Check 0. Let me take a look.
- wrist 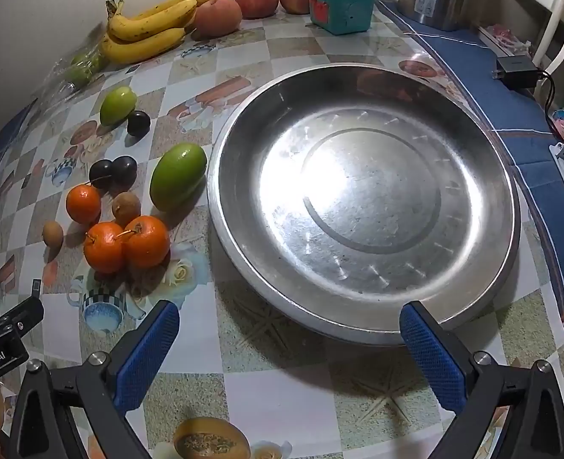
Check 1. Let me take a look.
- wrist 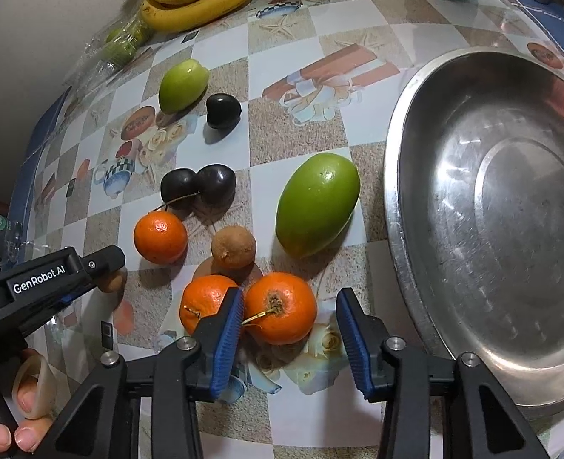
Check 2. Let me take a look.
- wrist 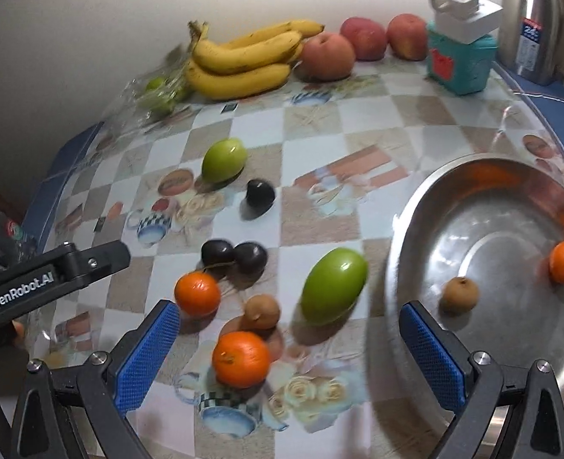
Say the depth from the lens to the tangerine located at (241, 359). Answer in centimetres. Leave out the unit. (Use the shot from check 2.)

14.9

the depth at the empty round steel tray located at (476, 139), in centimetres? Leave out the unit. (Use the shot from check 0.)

17.2

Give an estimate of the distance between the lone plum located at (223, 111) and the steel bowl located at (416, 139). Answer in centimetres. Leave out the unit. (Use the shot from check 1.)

12.9

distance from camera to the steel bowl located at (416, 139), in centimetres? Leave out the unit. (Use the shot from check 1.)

12.1

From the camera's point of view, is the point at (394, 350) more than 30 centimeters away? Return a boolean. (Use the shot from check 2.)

False

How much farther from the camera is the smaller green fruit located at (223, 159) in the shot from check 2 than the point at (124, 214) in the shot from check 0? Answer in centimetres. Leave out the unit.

6.1

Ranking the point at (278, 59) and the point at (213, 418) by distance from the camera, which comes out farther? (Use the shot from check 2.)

point at (278, 59)

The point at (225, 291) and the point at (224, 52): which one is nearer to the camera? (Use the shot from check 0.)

point at (225, 291)

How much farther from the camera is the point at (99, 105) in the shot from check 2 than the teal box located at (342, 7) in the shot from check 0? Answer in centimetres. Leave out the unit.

23.3

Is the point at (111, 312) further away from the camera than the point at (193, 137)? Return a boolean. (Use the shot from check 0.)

False

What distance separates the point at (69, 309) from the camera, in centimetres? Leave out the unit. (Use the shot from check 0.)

16.9

